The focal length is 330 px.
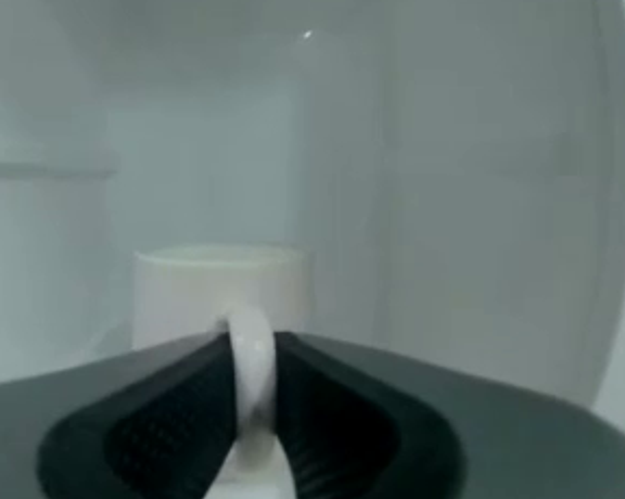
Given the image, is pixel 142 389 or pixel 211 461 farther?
pixel 211 461

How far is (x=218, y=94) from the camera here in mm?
200

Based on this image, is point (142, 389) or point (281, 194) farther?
point (281, 194)

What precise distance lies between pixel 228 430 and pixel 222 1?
244 millimetres

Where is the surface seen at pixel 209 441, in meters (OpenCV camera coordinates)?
(-0.029, 0.061, 0.096)

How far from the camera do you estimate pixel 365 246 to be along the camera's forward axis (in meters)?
0.23

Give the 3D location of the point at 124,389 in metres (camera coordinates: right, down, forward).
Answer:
(-0.042, 0.035, 0.068)

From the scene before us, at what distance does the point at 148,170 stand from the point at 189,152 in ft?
0.11

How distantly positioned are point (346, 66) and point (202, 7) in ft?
0.36

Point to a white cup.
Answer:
[222,274]

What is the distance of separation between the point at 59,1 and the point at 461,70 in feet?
0.81

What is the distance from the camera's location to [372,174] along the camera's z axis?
218mm

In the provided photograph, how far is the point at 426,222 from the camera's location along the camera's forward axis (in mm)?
209

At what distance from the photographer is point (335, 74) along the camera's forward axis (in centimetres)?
20.1

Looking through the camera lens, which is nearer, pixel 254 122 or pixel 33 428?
pixel 33 428

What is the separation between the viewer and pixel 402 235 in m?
0.22

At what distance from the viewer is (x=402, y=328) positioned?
23.2 centimetres

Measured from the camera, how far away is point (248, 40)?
0.625 feet
